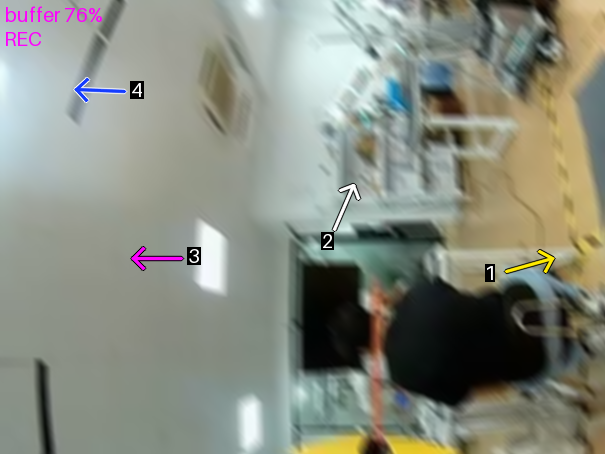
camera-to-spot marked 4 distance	1.9 meters
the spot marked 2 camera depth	4.7 meters
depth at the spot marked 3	2.6 meters
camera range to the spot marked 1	1.8 meters
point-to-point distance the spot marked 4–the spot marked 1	2.7 meters
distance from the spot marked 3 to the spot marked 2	2.8 meters
